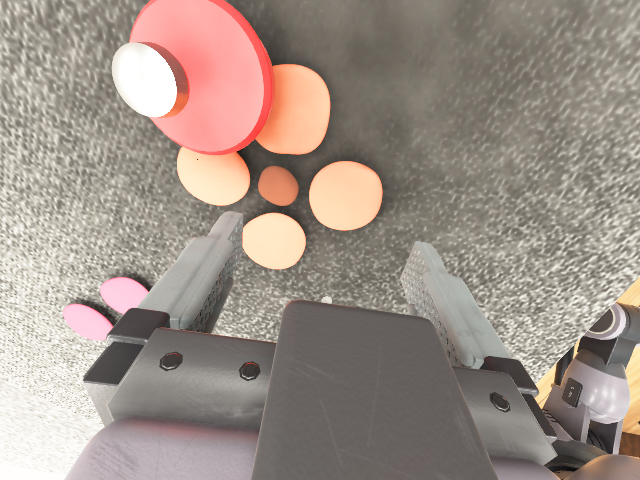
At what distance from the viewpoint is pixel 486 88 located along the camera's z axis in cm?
17.3

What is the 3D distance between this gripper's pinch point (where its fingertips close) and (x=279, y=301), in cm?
13.7

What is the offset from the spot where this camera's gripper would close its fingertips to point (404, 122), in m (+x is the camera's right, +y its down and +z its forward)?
(0.053, -0.084, 0.028)

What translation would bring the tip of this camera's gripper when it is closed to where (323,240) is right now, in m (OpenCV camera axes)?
(-0.001, -0.004, 0.078)

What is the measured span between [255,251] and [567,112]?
0.238 meters

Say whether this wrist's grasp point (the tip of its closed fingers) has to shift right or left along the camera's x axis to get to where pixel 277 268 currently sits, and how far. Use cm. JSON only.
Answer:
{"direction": "left", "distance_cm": 4.1}

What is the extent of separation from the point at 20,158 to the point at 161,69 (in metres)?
0.221

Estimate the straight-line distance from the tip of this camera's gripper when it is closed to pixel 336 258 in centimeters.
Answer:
8.7

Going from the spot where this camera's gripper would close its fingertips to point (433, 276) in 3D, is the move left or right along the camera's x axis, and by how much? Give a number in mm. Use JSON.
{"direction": "right", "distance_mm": 48}

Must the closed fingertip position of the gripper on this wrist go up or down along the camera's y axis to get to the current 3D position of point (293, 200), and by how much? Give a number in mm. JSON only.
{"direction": "up", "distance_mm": 34}

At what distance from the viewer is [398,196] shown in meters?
0.212

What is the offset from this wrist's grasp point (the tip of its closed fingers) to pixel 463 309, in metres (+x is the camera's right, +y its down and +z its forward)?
(0.053, 0.023, -0.049)

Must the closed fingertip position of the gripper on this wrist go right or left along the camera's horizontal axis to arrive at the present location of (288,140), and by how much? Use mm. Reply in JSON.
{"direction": "left", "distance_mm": 25}

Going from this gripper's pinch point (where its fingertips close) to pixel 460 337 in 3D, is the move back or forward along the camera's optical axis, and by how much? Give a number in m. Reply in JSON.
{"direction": "back", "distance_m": 0.060}

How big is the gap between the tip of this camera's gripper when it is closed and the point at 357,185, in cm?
6.3

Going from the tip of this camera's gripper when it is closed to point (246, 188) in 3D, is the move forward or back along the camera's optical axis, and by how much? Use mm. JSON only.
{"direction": "forward", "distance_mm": 52}

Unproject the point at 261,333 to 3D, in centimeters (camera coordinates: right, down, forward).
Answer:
(-6.3, 10.1, 30.0)

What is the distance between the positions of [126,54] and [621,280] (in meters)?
0.362

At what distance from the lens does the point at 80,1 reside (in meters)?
0.168

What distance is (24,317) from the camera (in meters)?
0.319
